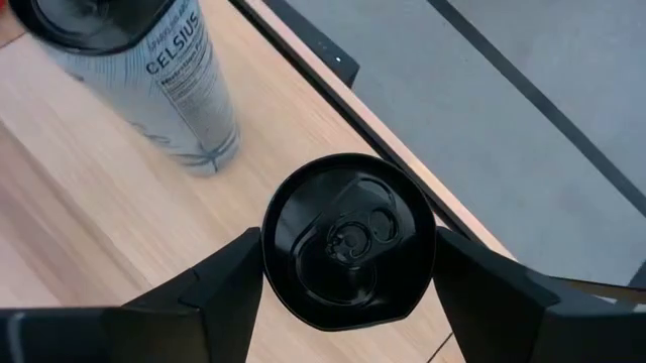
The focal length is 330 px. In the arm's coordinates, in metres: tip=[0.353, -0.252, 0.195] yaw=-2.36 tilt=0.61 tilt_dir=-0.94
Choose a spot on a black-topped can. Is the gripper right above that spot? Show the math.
Black-topped can: pixel (348, 242)
Spot straight below the gripper: (353, 239)
Error right in the picture: about -0.004 m
Error up in the picture: about -0.001 m
Picture right, in the arm's axes = (cos(yaw), sin(yaw)) = (cos(-2.36), sin(-2.36)) = (-0.710, -0.704)
Picture up, in the arm's axes = (-sin(yaw), cos(yaw)) = (0.704, -0.710)
Move = error right * picture right + error up * picture up = -0.004 * (-0.710, -0.704) + (-0.001) * (0.704, -0.710) = (0.002, 0.004) m
Target = tip + move = (0.353, -0.252) + (0.002, 0.004) = (0.355, -0.248) m
Distance to move = sqrt(0.002^2 + 0.004^2) = 0.004 m
Lined up (within 0.02 m)? 0.004 < 0.02, so yes
